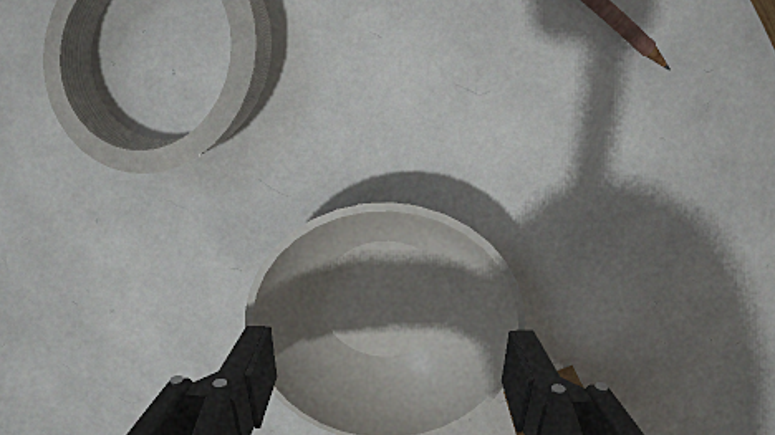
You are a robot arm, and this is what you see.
<question>Compute the distance between the fingertips and the bowl located at 386,321. Answer in a sentence.</question>
<answer>The straight-line distance between the gripper tips and the bowl located at 386,321 is 3.7 cm.</answer>
<question>The roll of tape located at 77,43: how far in front of the fingers, along the direction the hand points? Answer in a sentence.</question>
<answer>For the fingertips to be even with the roll of tape, the arm must advance 2.6 cm.</answer>
<question>What's the distance from the claw tips to point 351,372? Tell me briefly.</question>
<answer>Straight-line range from the fingertips to point 351,372: 4.6 cm.</answer>
<question>If the end effector wanted to touch point 729,409, how should it shift along each of its own axes? Answer in a sentence.</question>
<answer>The arm brings its fingertips to point 729,409 by translating the gripper 22.0 cm right, 8.3 cm down and 4.3 cm forward.</answer>
